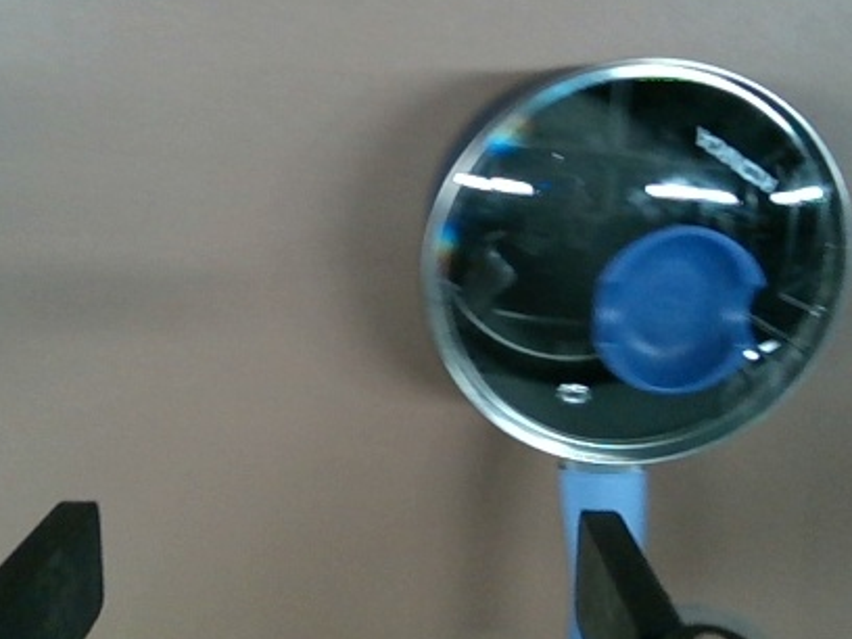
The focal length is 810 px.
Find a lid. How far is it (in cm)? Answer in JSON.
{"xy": [637, 251], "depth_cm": 27.7}
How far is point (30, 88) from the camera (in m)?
0.388
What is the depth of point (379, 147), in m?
0.397
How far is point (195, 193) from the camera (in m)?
0.402
